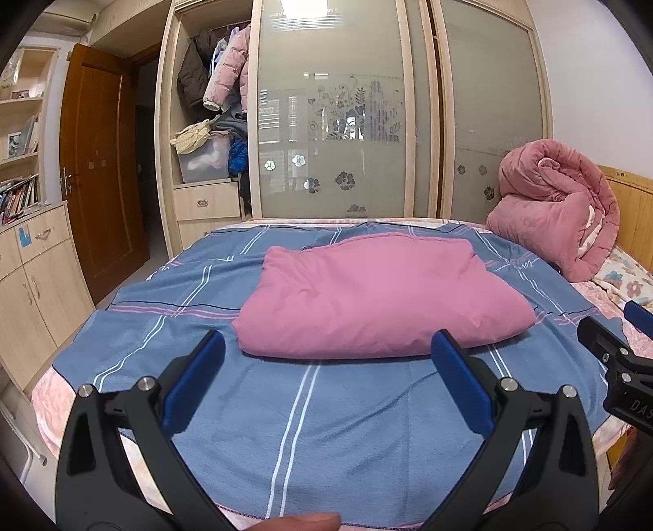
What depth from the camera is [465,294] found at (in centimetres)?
37.2

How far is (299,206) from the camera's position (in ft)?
4.062

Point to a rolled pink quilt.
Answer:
[559, 213]

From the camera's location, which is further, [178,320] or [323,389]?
[178,320]

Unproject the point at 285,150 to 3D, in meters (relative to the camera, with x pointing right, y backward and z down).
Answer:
(-0.200, -1.126, -0.533)

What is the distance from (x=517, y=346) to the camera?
0.335m

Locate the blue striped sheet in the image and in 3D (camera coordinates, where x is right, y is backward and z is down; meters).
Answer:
(318, 425), at (-0.010, -0.249, 0.195)

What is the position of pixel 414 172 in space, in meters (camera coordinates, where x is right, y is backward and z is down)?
(0.434, -1.147, -0.438)

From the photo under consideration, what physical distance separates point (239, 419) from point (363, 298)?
25.9cm

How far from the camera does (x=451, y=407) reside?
0.256 metres

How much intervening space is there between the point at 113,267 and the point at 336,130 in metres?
1.897

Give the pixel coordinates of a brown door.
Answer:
(98, 163)

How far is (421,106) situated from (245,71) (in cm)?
95.6

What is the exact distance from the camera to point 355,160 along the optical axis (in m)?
1.150

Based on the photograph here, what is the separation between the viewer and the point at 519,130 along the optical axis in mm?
1008

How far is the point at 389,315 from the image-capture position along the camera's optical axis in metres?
0.357

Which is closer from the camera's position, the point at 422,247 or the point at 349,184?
the point at 422,247

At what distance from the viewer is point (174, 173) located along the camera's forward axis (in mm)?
1210

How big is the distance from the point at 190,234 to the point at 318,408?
1.364 metres

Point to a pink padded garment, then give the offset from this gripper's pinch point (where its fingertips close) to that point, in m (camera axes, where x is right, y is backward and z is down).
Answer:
(380, 294), offset (0.086, -0.267, 0.021)

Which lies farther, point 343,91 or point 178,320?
point 343,91
